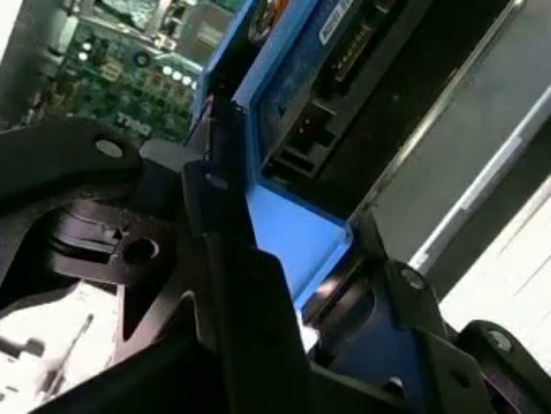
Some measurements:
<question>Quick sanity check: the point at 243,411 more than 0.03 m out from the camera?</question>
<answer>Yes.</answer>
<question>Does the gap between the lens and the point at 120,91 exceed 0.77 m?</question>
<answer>No.</answer>
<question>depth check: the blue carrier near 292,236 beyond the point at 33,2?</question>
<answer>No.</answer>
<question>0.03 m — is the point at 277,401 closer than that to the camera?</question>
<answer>No.</answer>
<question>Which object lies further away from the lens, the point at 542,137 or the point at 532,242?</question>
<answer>point at 532,242</answer>
